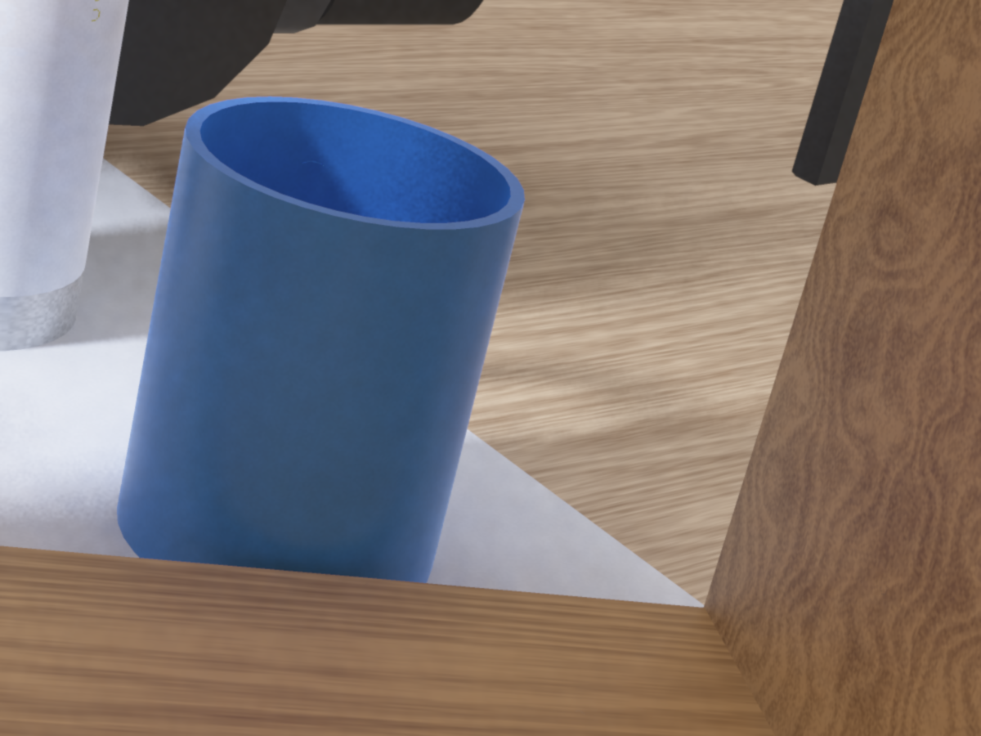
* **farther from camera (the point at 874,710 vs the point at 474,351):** The point at 474,351
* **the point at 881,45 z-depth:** 40.8 centimetres
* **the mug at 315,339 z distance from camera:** 41.8 centimetres
